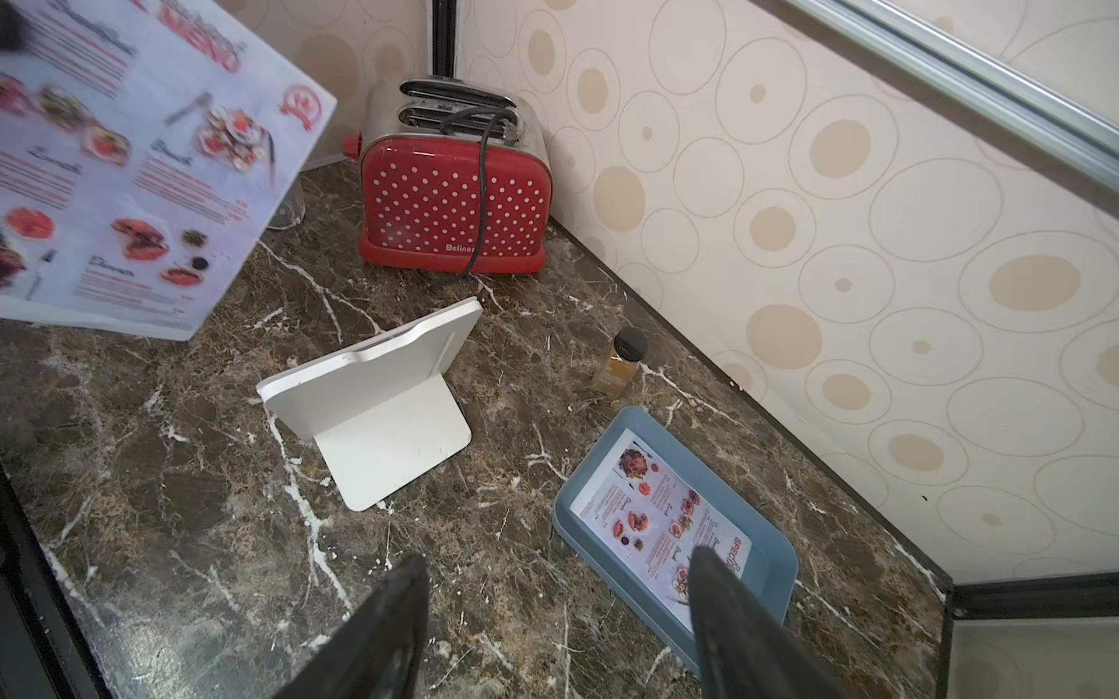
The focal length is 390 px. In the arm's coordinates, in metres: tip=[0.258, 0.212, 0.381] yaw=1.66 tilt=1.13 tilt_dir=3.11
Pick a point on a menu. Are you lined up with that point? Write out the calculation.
Menu: pixel (161, 122)
Going straight down, the gripper lands at: (460, 641)
Gap right in the picture ≈ -0.213 m
Gap up in the picture ≈ 0.199 m
Picture right, in the arm's axes = (cos(yaw), sin(yaw)) = (cos(1.66), sin(1.66)) = (-0.089, 0.996)
Picture up, in the arm's axes = (-sin(yaw), cos(yaw)) = (-0.996, -0.089)
Move = gap right × picture right + gap up × picture up = -0.213 × (-0.089, 0.996) + 0.199 × (-0.996, -0.089) = (-0.179, -0.230) m
Target = tip + move = (0.258, 0.212) + (-0.179, -0.230) = (0.079, -0.018) m
Length of the move = √((-0.179)² + (-0.230)²) = 0.291 m
Lined up (within 0.02 m)? 0.291 ≥ 0.02, so no
